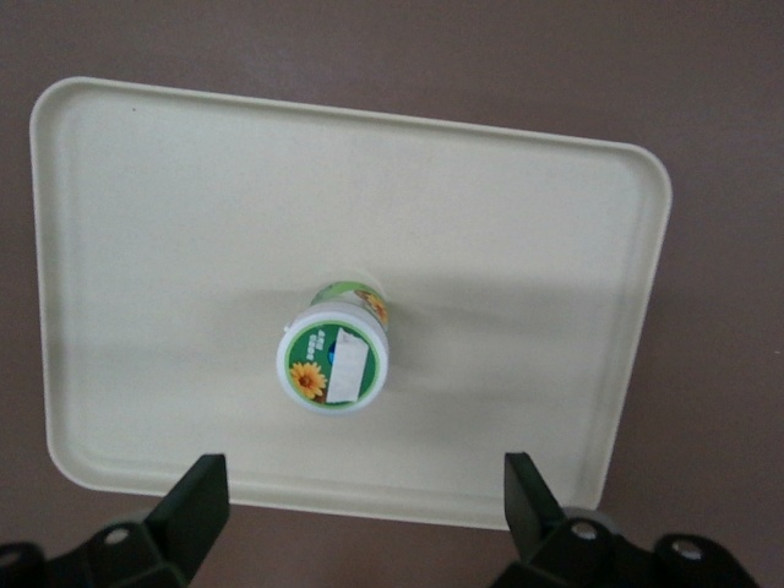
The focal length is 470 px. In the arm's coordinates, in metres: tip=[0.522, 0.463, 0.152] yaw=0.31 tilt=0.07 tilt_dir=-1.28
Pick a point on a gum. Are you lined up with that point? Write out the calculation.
Gum: at (335, 363)
Where the gripper would land: (378, 374)
Error right in the picture: about -0.020 m
Error up in the picture: about 0.006 m
Picture right, in the arm's axes = (cos(yaw), sin(yaw)) = (cos(0.31), sin(0.31)) = (0.952, 0.305)
Picture up, in the arm's axes = (-sin(yaw), cos(yaw)) = (-0.305, 0.952)
Move = error right * picture right + error up * picture up = -0.020 * (0.952, 0.305) + 0.006 * (-0.305, 0.952) = (-0.021, 0.000) m
New position = tip + move = (0.522, 0.463) + (-0.021, 0.000) = (0.501, 0.463) m
Length of the move = sqrt((-0.021)^2 + 0.000^2) = 0.021 m
Lined up (within 0.02 m)? 0.021 >= 0.02, so no
